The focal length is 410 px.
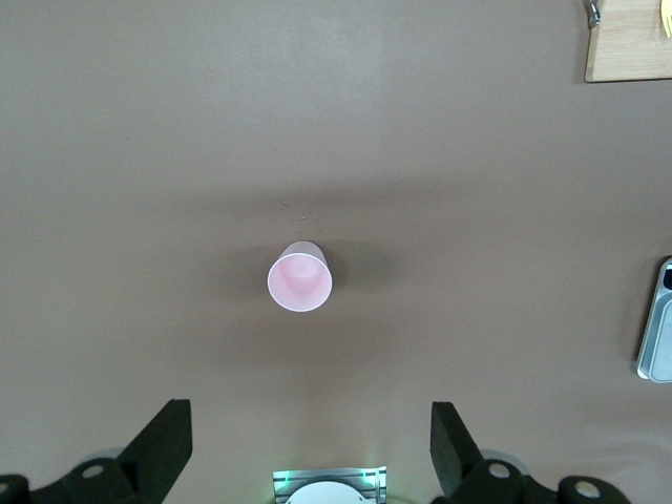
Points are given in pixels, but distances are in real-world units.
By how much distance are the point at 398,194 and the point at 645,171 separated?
331 millimetres

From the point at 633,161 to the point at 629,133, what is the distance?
0.037 metres

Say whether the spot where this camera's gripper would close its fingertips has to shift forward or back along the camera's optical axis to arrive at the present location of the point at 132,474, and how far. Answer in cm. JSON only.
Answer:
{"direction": "back", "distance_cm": 5.3}

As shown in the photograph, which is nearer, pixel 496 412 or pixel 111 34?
pixel 111 34

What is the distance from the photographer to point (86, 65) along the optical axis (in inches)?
18.39

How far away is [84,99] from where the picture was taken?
479 millimetres

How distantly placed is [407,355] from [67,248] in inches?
19.75

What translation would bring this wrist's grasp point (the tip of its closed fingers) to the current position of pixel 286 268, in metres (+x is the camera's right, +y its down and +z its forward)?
(-0.061, -0.047, 0.381)

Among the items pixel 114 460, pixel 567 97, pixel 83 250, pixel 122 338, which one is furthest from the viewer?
pixel 122 338

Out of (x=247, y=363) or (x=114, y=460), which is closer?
(x=114, y=460)

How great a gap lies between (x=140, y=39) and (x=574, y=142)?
0.543 meters

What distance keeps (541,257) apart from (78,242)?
2.085 feet

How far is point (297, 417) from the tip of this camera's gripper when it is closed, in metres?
0.528

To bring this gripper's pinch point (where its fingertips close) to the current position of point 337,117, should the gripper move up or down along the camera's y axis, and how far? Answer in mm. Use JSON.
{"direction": "up", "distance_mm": 233}

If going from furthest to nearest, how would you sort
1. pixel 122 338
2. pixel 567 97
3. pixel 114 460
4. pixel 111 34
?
pixel 122 338, pixel 567 97, pixel 111 34, pixel 114 460

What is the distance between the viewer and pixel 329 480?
70.1 centimetres

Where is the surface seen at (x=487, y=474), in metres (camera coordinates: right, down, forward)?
(0.038, 0.056, 0.103)

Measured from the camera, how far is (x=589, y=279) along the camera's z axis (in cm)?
58.8

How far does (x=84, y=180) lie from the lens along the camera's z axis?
51.1 centimetres

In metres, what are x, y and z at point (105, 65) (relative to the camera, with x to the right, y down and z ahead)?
(-0.271, -0.222, 0.468)

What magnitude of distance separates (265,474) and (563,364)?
523 mm

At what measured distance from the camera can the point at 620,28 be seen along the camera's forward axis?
0.469 m

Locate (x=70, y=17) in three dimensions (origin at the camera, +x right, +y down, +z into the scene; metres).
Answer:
(-0.299, -0.266, 0.450)

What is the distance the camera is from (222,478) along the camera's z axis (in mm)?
690

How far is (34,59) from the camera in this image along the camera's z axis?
0.463 m

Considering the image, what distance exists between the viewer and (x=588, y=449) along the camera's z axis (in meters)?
0.701
